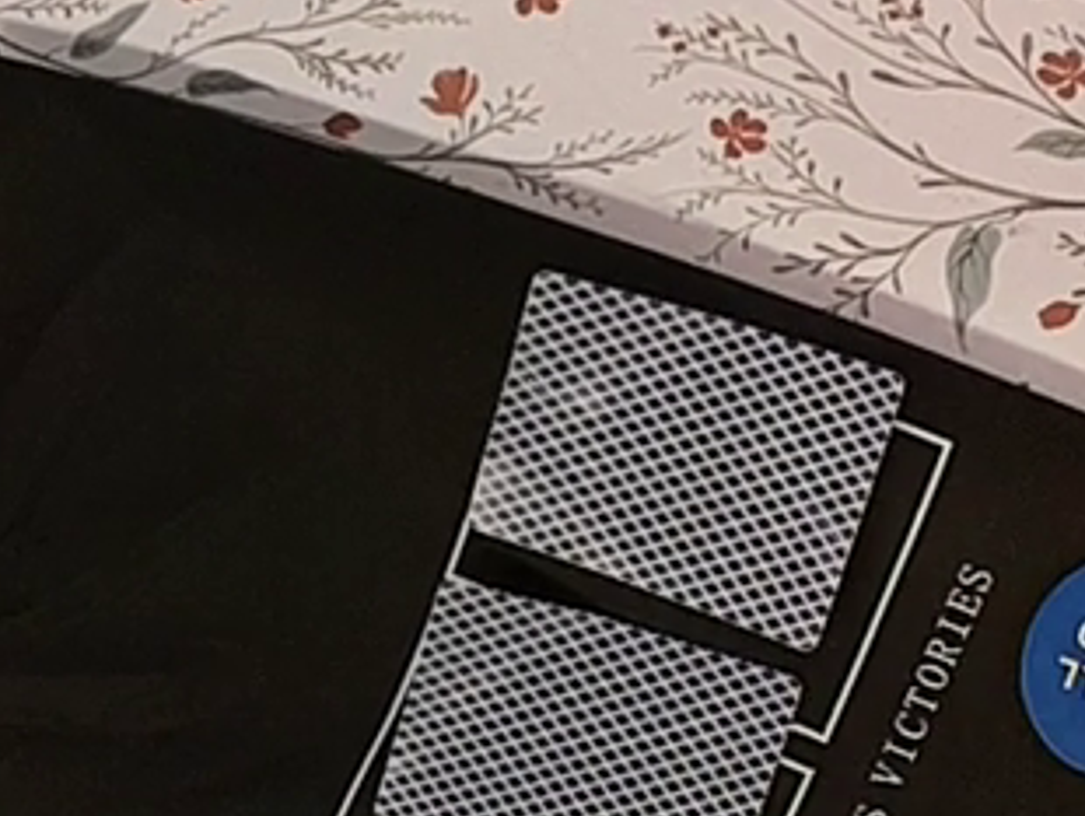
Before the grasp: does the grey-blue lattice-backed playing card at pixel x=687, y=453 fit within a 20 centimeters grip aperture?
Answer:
yes
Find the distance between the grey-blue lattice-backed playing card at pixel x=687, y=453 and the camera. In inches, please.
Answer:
The camera is 10.2 inches from the grey-blue lattice-backed playing card at pixel x=687, y=453.
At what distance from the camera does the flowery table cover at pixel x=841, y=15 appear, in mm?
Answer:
Its depth is about 292 millimeters.
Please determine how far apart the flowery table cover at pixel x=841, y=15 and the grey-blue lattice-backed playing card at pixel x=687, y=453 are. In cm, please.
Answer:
approx 13.2 centimeters
